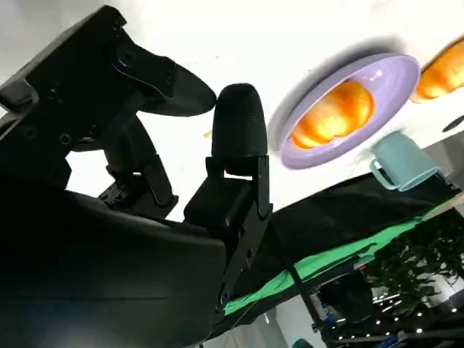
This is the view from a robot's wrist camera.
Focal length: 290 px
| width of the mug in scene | 9.3 cm. |
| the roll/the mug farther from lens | The mug. |
